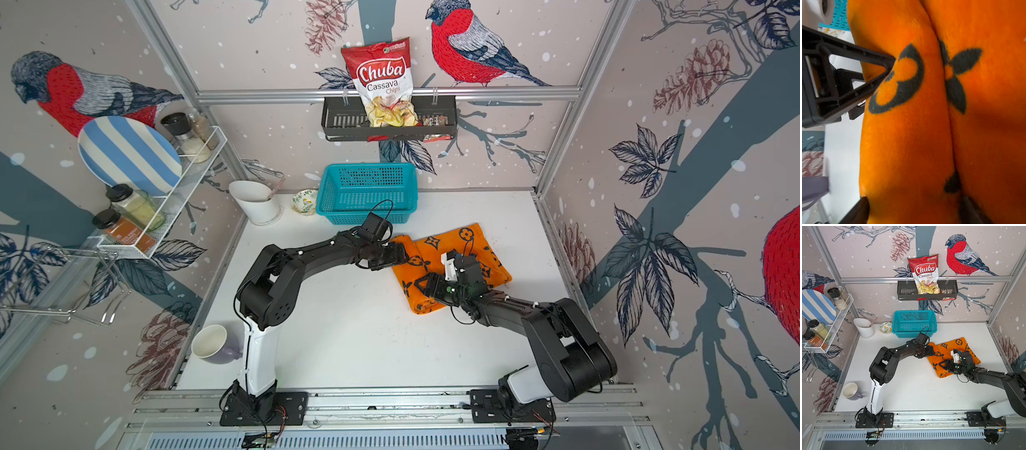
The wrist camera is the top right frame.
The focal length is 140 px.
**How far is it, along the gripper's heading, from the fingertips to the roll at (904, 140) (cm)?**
1.5 cm

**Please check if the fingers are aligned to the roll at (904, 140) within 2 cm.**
no

